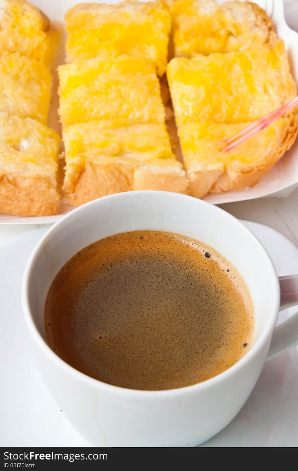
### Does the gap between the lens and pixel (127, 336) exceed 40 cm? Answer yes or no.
No.

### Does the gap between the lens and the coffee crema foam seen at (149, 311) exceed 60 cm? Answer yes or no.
No.

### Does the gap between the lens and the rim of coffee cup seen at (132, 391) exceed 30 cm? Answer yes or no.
No.

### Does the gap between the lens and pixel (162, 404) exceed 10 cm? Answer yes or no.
Yes.

